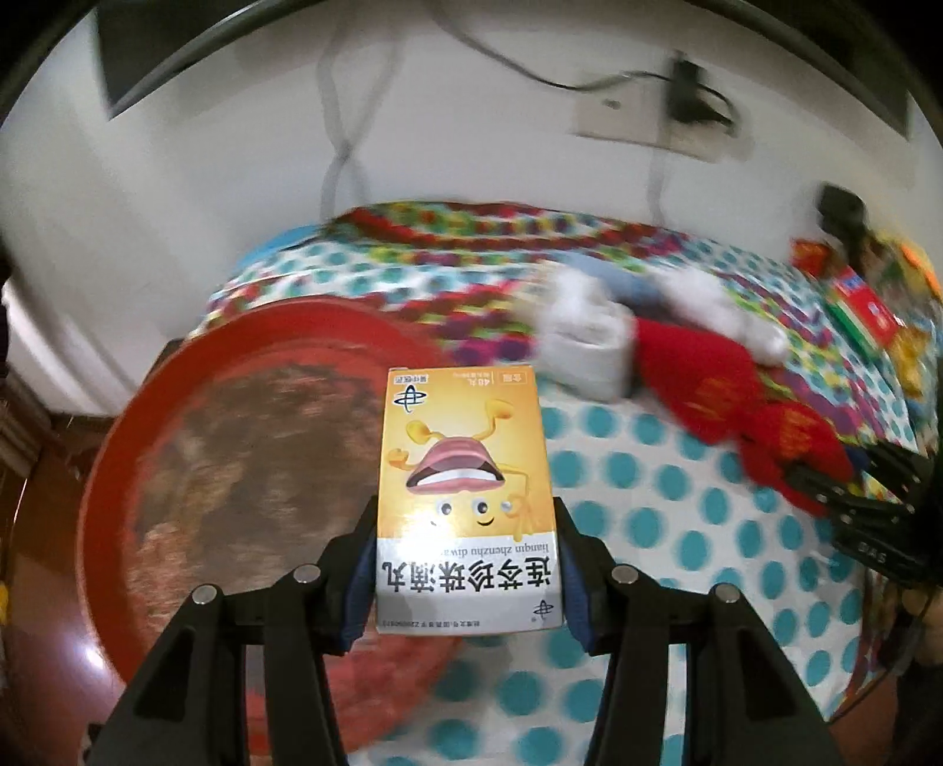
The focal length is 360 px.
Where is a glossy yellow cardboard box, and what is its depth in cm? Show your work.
Position in the image: (466, 495)
Opposite edges: (378, 504), (552, 497)
Apparent size = √((552 - 378)² + (504 - 497)²) = 174 px
Physical size ≈ 5.0 cm
Distance = focal length · physical size / apparent size = 360 · 5.0 / 174 = 10.3 cm
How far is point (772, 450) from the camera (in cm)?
15.5
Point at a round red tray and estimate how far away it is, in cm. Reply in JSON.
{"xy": [248, 472], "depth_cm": 21.2}
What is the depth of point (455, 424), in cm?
11.0
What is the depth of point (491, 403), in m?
0.11
